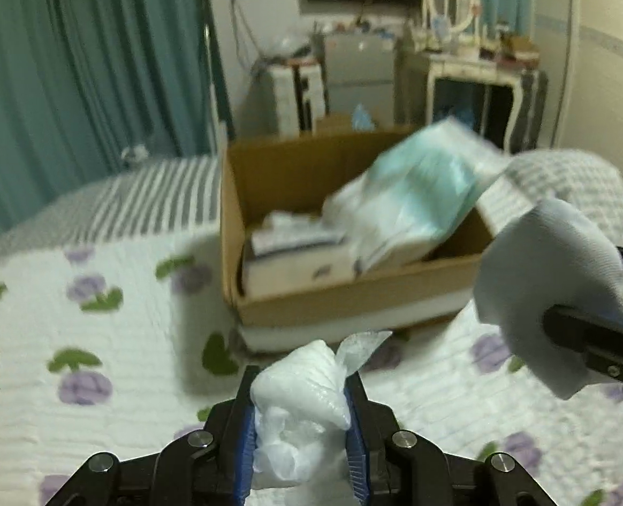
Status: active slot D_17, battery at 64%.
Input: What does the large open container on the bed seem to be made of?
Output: It seems to be made of brown cardboard.
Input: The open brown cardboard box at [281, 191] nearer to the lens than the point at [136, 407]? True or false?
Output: False
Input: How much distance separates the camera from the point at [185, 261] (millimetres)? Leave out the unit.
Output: 354
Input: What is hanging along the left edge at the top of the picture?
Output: A teal curtain
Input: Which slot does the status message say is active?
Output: D_17
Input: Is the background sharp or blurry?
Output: Blurry
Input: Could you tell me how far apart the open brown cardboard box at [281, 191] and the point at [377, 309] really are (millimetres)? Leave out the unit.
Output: 189
